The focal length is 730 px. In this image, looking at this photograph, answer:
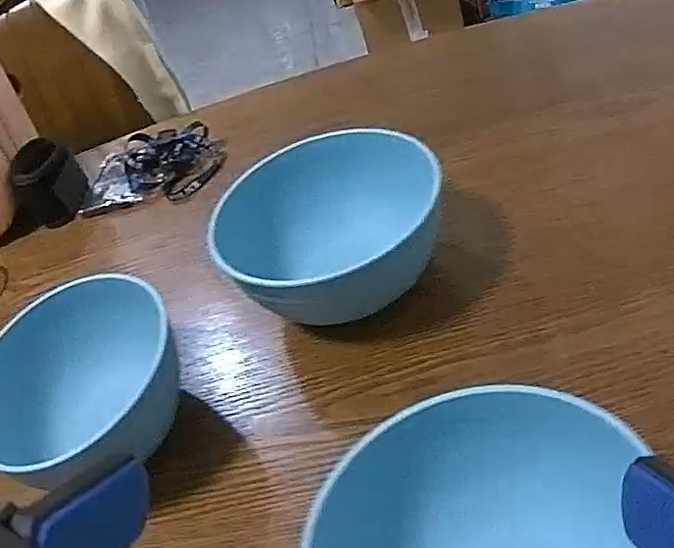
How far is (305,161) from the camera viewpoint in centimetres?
51.4

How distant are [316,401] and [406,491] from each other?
123mm

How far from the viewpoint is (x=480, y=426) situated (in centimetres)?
32.0

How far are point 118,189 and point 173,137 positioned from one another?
7.6cm

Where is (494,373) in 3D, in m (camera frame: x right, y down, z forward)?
(0.090, 0.058, 0.411)

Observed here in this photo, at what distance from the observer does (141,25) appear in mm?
847

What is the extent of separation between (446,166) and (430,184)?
0.124 m

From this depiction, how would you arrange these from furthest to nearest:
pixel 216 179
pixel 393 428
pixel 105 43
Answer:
pixel 105 43 → pixel 216 179 → pixel 393 428

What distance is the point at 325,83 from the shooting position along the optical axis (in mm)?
732

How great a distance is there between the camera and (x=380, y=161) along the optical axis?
0.498 metres

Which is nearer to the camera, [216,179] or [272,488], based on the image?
[272,488]

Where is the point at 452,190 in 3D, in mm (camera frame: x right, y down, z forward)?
(87, -63, 545)

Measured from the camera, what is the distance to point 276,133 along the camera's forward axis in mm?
683

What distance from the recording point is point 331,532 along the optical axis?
29.7 centimetres

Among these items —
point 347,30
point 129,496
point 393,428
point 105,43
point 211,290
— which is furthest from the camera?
point 347,30

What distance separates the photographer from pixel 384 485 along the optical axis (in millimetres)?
318

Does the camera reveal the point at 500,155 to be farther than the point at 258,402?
Yes

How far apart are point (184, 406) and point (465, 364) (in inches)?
7.22

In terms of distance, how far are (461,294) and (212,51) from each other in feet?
9.152

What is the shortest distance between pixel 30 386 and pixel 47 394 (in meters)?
0.013

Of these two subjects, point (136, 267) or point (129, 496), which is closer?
point (129, 496)

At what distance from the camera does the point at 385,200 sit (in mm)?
504

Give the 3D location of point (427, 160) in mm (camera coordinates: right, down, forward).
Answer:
(57, -72, 455)
